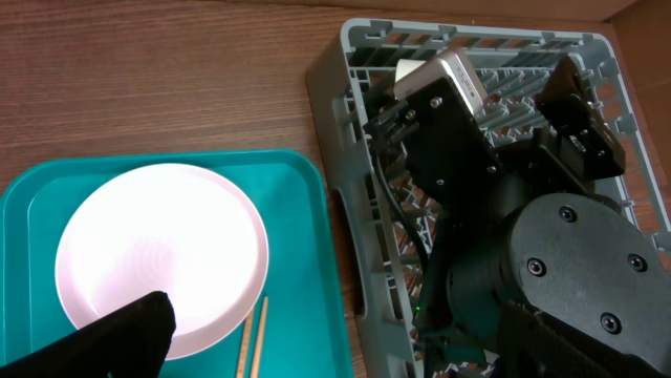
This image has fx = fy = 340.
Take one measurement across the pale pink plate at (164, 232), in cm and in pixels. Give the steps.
Actual size ≈ 18.5 cm
Opposite edges: (68, 223), (261, 289)
Size in pixels = sqrt((261 - 68)^2 + (289 - 223)^2) = 204 px
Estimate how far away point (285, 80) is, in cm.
43.2
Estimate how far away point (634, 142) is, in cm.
54.3
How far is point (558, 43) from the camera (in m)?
0.533
